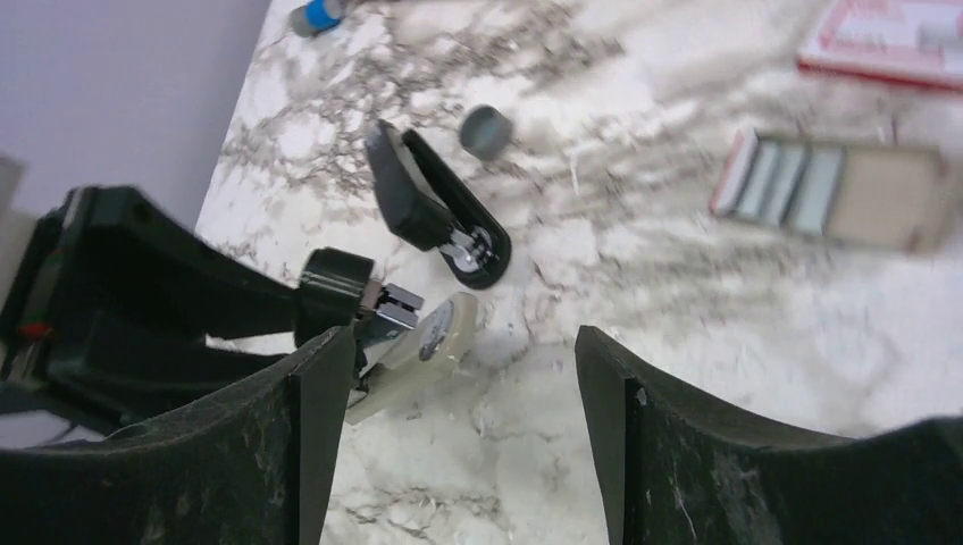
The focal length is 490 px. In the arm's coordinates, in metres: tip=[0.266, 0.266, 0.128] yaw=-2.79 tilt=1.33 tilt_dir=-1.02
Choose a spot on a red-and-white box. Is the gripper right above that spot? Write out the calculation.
Red-and-white box: at (887, 40)
Going straight down, the gripper lands at: (626, 384)
Error right in the image ~ 0.128 m
Error up in the image ~ 0.118 m
Image right, in the arm's axes = (cos(yaw), sin(yaw)) = (cos(-2.79), sin(-2.79)) = (-0.939, -0.344)
Image up, in the arm's axes = (-sin(yaw), cos(yaw)) = (0.344, -0.939)
Move = error right * image right + error up * image up = 0.128 * (-0.939, -0.344) + 0.118 * (0.344, -0.939) = (-0.080, -0.155) m
Target = tip + move = (0.266, 0.266) + (-0.080, -0.155) = (0.186, 0.111) m
Distance to move = sqrt((-0.080)**2 + (-0.155)**2) = 0.174 m
Lined up (within 0.02 m)? 0.174 >= 0.02, so no
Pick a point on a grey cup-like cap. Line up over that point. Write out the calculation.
Grey cup-like cap: at (486, 125)
Going straight down, the gripper lands at: (626, 384)
Error right in the image ~ -0.066 m
Error up in the image ~ 0.171 m
Image right, in the arm's axes = (cos(yaw), sin(yaw)) = (cos(-2.79), sin(-2.79)) = (-0.939, -0.344)
Image up, in the arm's axes = (-sin(yaw), cos(yaw)) = (0.344, -0.939)
Move = error right * image right + error up * image up = -0.066 * (-0.939, -0.344) + 0.171 * (0.344, -0.939) = (0.121, -0.138) m
Target = tip + move = (0.266, 0.266) + (0.121, -0.138) = (0.387, 0.128) m
Distance to move = sqrt(0.121**2 + (-0.138)**2) = 0.184 m
Lined up to begin with (within 0.02 m)? 0.184 >= 0.02, so no
